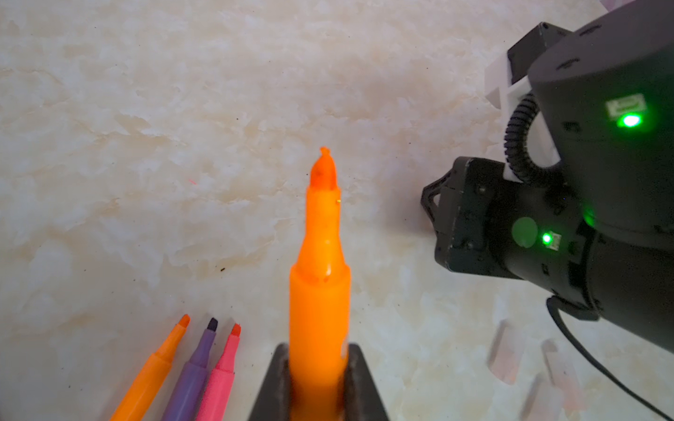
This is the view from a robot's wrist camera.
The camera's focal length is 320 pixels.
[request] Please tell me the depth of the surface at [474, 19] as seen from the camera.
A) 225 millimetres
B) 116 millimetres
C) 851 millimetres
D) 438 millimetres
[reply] D
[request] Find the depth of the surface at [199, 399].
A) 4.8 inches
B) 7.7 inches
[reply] B
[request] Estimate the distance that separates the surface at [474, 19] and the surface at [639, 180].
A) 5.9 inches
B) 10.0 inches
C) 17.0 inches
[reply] C
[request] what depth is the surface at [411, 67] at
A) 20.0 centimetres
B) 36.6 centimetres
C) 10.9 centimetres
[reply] B
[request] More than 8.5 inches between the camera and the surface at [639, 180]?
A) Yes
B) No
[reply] B
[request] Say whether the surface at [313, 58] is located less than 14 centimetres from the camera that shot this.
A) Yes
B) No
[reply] B
